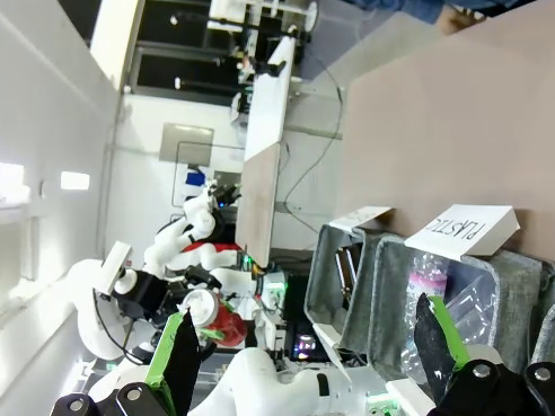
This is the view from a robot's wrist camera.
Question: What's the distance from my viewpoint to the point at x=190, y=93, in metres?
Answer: 5.870 metres

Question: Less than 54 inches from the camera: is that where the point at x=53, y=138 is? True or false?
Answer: false

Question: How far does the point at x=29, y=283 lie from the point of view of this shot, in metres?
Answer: 3.037 metres

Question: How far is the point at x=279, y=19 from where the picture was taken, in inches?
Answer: 194.5 inches

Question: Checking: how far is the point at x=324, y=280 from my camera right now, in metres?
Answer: 0.950 metres

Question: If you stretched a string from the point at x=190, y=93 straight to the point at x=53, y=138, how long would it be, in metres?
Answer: 2.846 metres

